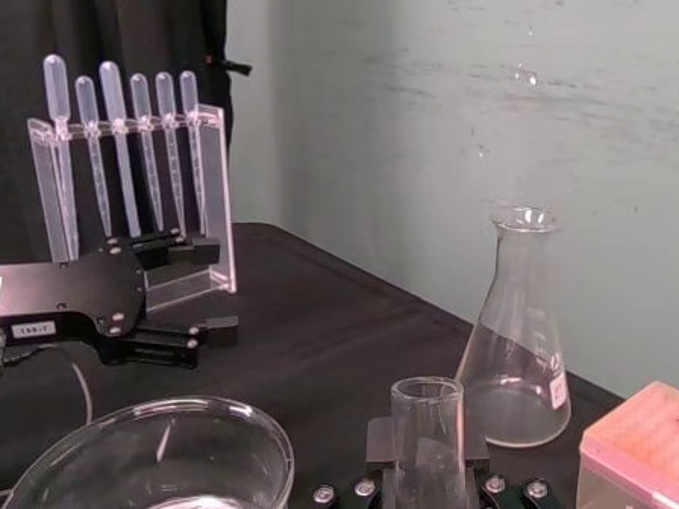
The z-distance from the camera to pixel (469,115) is 86.8 centimeters.
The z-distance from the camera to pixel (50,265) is 37.6 centimeters.
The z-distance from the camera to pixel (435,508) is 14.5 centimeters.
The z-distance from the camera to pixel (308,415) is 45.1 centimeters.
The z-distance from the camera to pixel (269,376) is 50.2 centimeters.
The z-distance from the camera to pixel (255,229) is 85.1 centimeters.
